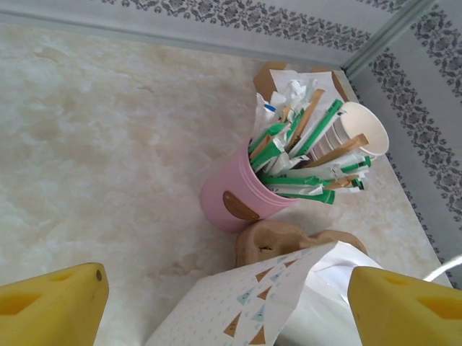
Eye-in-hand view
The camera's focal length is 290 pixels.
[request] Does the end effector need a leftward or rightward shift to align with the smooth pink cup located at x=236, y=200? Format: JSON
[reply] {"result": "right"}
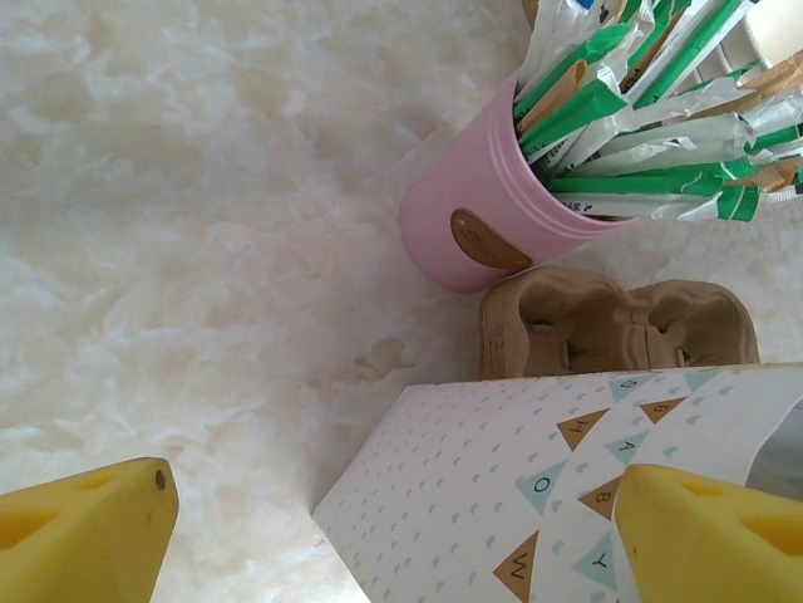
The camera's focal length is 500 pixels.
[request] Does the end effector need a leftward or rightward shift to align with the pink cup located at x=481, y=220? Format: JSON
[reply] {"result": "right"}
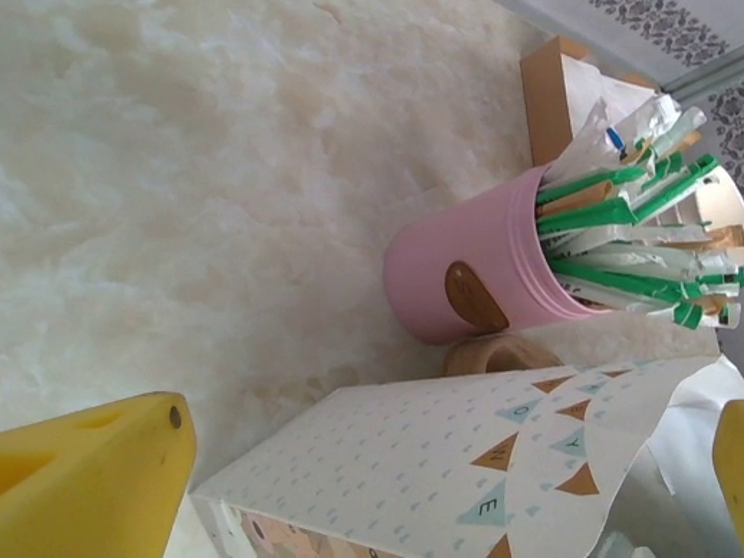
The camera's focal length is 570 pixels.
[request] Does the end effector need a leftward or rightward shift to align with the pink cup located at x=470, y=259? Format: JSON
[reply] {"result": "right"}
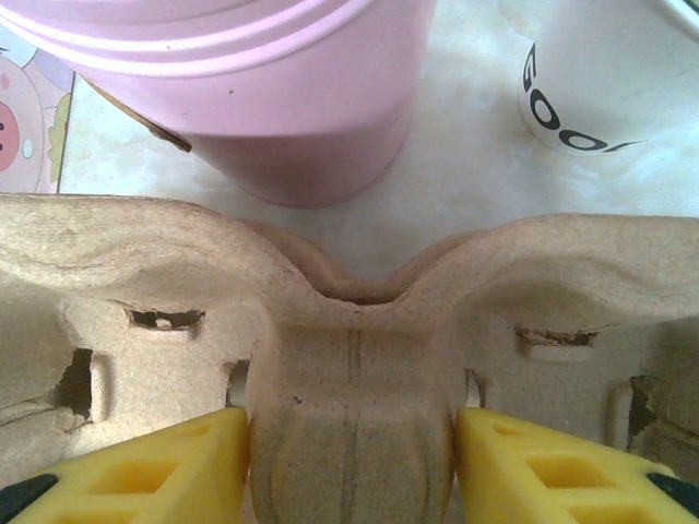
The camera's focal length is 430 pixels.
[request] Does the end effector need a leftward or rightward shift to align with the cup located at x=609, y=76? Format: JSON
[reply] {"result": "right"}
